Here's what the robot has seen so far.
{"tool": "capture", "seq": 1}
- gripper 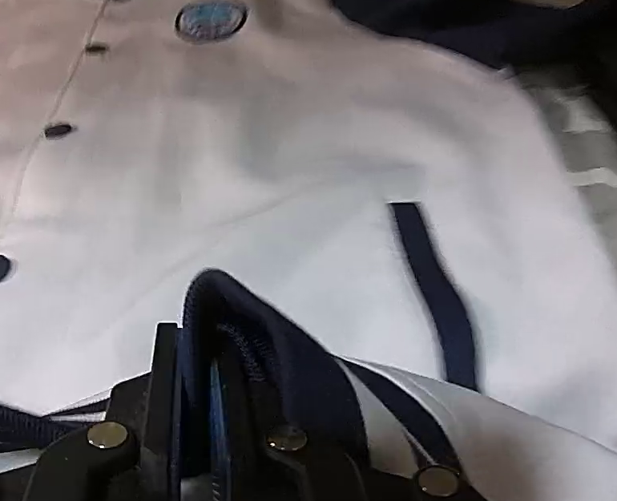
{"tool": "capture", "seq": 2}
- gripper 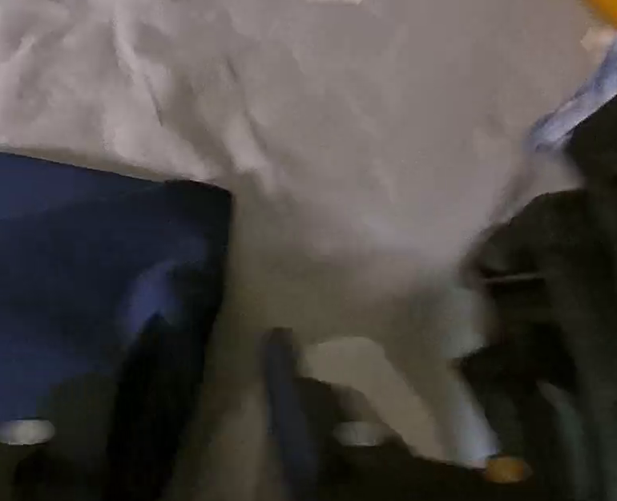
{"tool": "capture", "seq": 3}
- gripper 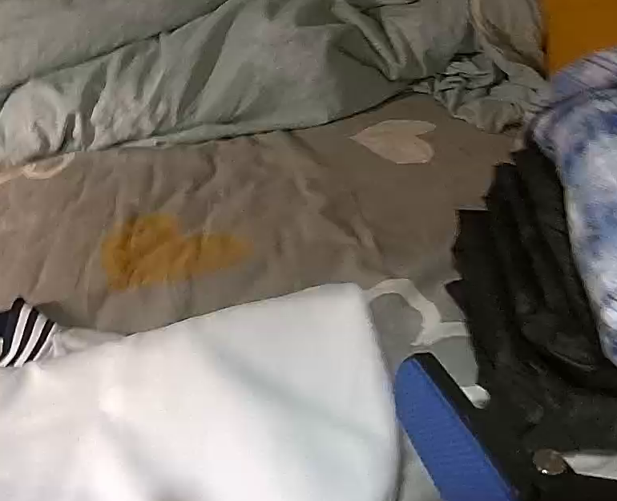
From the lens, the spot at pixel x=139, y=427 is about 21 centimeters away.
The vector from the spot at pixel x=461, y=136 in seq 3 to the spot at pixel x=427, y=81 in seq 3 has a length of 18 centimeters.
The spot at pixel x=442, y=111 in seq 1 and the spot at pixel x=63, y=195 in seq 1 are 22 centimeters apart.
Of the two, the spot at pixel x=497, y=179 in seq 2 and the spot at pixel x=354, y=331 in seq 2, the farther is the spot at pixel x=497, y=179 in seq 2.
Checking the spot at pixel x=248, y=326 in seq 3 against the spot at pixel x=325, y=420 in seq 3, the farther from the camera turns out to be the spot at pixel x=248, y=326 in seq 3.
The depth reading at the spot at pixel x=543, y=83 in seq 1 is 33 centimeters.
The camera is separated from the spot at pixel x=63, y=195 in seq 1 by 23 centimeters.
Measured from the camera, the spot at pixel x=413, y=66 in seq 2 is 24 centimeters away.
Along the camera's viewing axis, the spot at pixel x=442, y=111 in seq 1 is 28 centimeters out.
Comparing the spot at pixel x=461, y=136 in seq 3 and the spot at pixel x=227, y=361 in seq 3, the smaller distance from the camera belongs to the spot at pixel x=227, y=361 in seq 3.
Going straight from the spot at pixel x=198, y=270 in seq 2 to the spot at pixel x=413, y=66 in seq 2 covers 17 centimeters.
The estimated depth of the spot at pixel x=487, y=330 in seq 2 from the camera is 15 centimeters.
